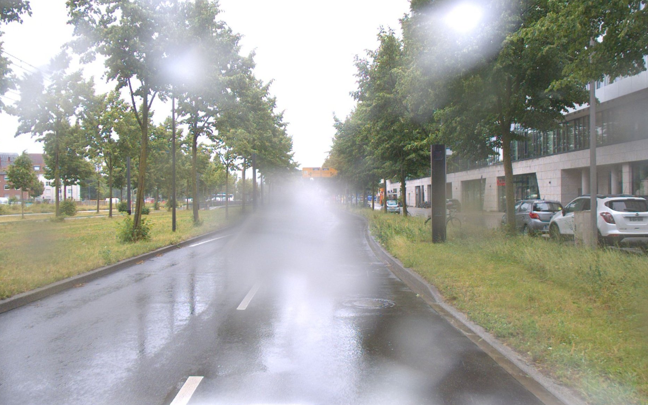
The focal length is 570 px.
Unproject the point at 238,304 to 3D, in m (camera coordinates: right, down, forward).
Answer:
(-1.24, 1.41, 8.23)

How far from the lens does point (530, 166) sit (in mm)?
49839

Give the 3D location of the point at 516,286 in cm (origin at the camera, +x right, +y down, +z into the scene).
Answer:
(297, 123, 871)

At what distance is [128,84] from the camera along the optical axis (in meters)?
16.4

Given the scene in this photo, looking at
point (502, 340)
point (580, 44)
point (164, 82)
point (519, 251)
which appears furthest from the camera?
point (164, 82)

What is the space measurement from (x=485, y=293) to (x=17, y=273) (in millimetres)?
7987

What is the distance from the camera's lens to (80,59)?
16.2 metres

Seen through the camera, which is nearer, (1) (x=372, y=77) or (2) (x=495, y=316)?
(2) (x=495, y=316)

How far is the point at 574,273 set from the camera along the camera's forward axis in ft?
30.1

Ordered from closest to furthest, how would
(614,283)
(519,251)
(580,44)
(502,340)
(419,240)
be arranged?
(502,340), (614,283), (580,44), (519,251), (419,240)

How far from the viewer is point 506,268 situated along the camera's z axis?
10620 millimetres

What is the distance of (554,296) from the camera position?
25.8 feet

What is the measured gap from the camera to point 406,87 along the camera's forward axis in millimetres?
16132

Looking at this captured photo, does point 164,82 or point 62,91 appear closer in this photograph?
point 164,82

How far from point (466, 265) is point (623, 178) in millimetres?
29247

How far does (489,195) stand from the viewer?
61.2 metres

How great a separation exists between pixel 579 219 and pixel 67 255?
13429 millimetres

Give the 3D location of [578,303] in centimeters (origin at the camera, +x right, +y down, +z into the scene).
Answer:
(328, 124, 728)

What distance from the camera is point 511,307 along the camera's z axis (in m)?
7.50

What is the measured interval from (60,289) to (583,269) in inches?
332

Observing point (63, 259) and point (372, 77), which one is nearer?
point (63, 259)

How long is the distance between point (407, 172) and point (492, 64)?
82.7ft

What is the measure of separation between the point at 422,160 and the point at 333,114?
13.6 metres
